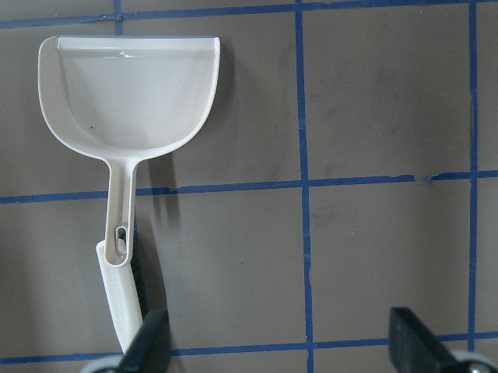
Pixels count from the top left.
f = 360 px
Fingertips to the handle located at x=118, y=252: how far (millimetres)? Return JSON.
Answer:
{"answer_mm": 319}
